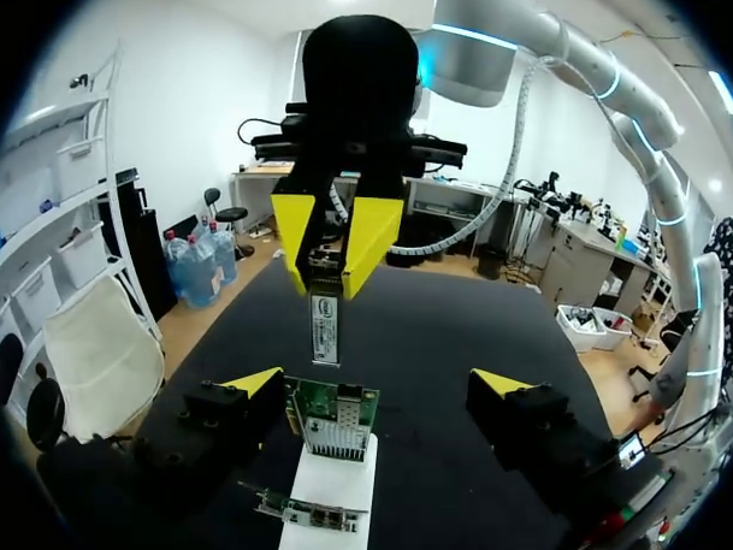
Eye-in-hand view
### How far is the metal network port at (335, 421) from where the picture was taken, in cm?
16.4

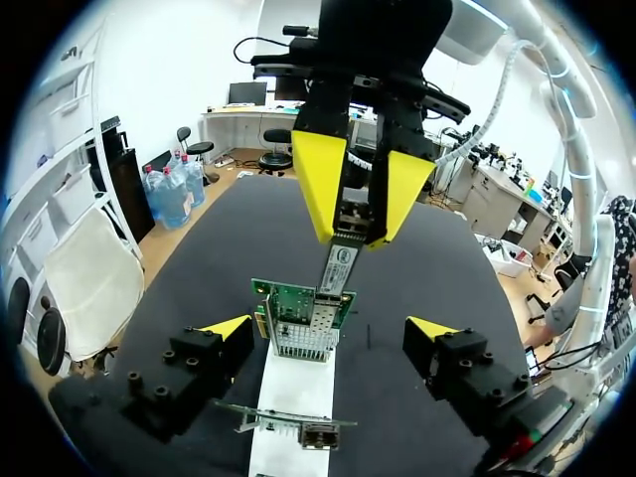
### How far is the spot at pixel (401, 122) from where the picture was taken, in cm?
11.1

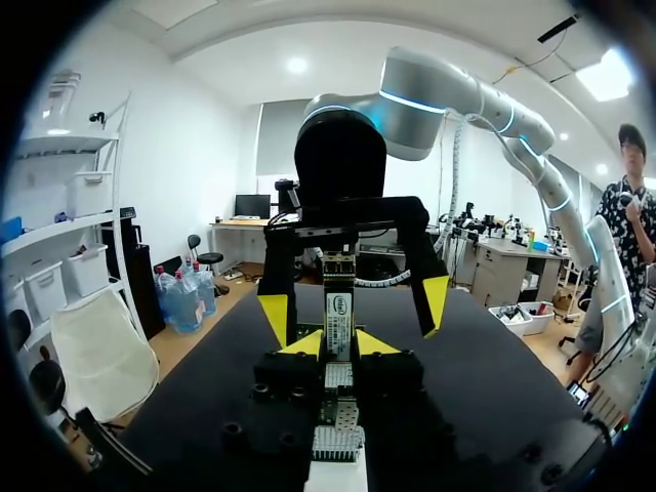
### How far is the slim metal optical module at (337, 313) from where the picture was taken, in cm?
12.5

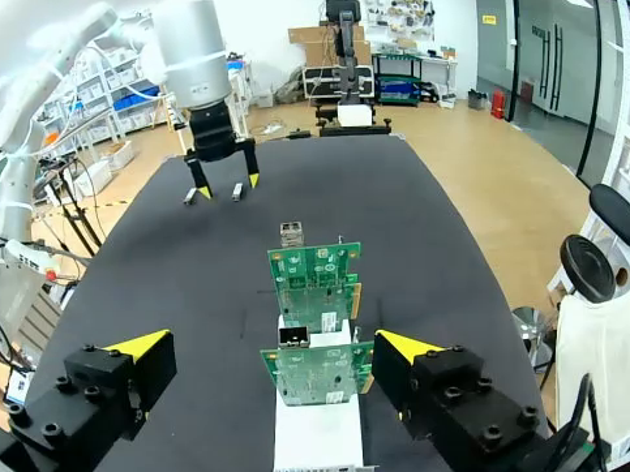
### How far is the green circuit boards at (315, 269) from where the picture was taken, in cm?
20.4

